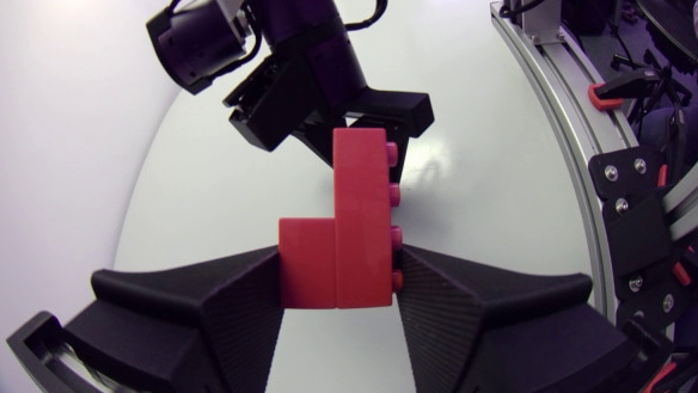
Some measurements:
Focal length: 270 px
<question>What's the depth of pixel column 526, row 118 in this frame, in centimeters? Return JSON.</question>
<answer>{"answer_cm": 23.8}</answer>
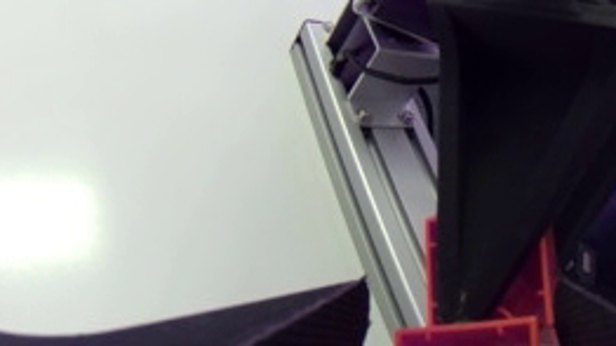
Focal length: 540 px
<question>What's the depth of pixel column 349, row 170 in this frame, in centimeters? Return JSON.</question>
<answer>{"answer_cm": 38.5}</answer>
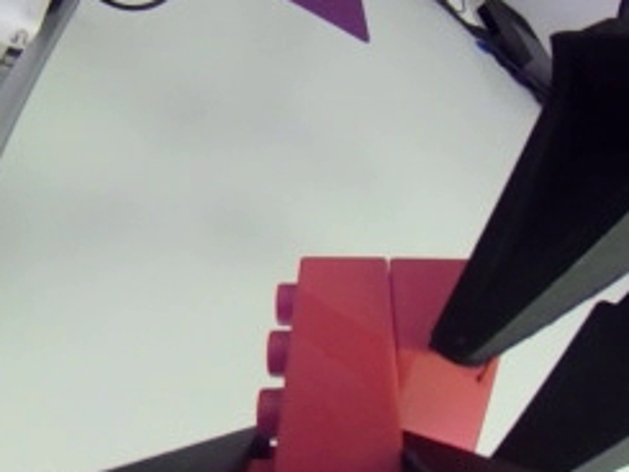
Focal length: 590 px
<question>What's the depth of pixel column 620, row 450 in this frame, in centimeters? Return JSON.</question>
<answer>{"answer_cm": 11.3}</answer>
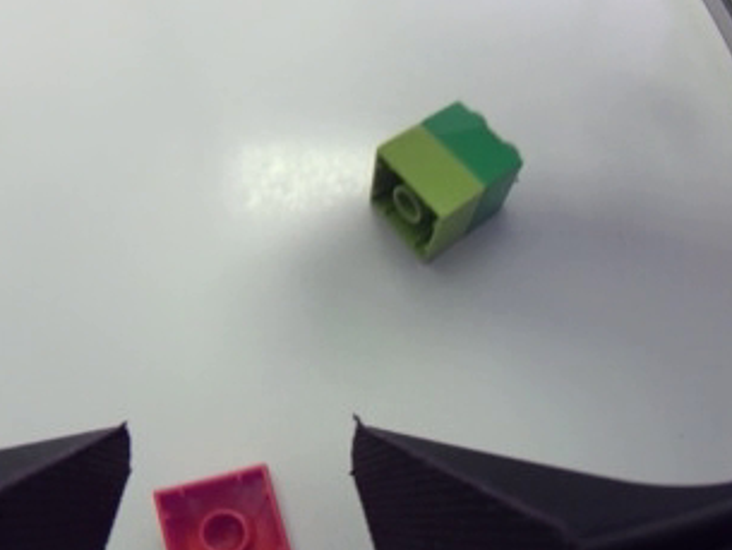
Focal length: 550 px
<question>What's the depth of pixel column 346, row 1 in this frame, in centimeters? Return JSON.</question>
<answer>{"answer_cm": 24.3}</answer>
